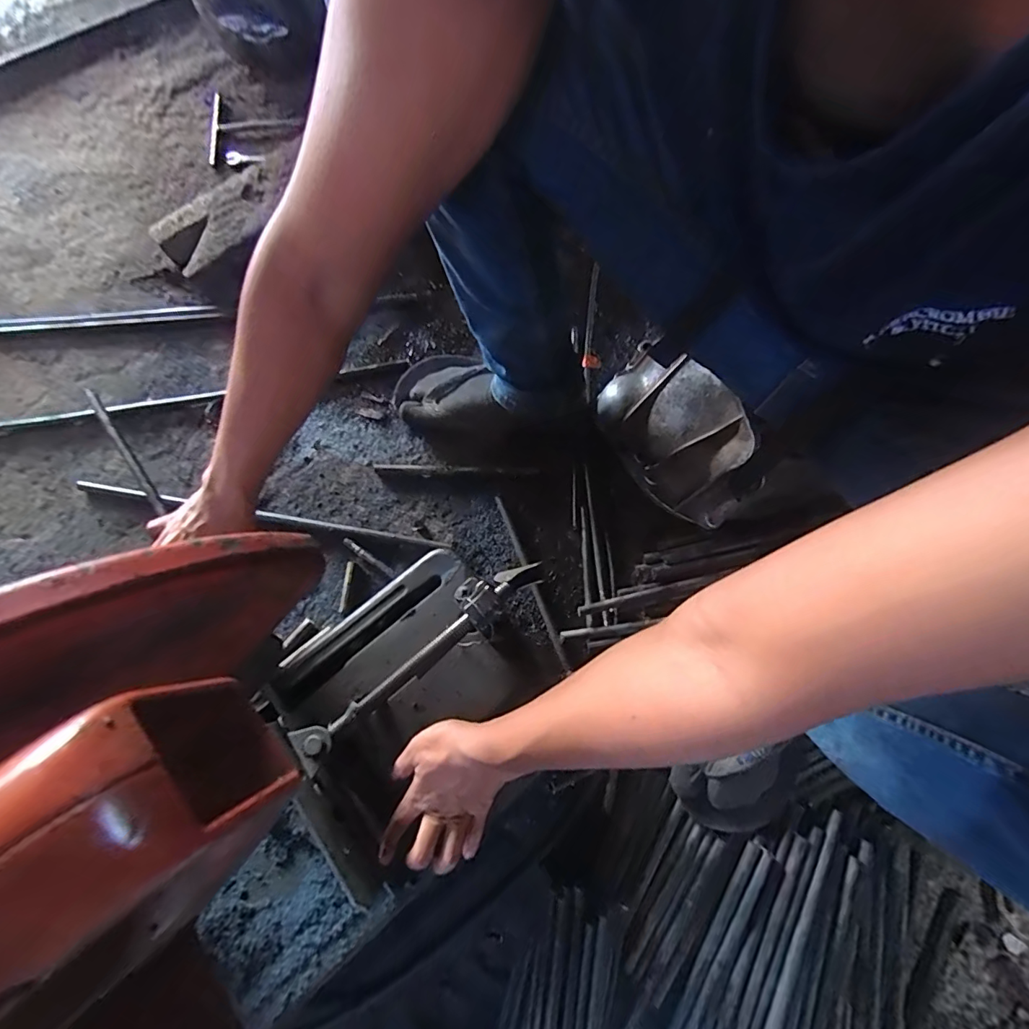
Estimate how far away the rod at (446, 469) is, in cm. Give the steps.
Endpoints: (372, 468), (540, 471)
Actual size: about 22.4 cm
Apparent size = sqrt((540 - 372)^2 + (471 - 468)^2) = 168 px
Focal length: about 480 px
Distance from the camera = focal length * actual size / apparent size = 480 * 22.4 / 168 = 64.0 cm
